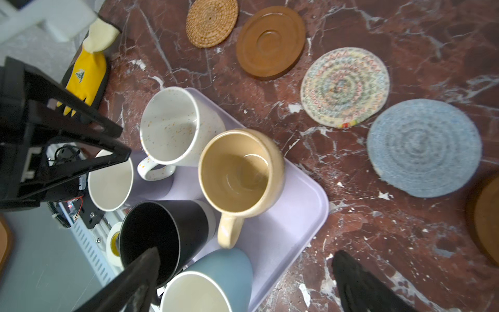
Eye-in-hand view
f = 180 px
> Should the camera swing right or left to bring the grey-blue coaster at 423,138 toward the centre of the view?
right
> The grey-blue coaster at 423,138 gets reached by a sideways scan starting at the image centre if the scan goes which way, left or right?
right
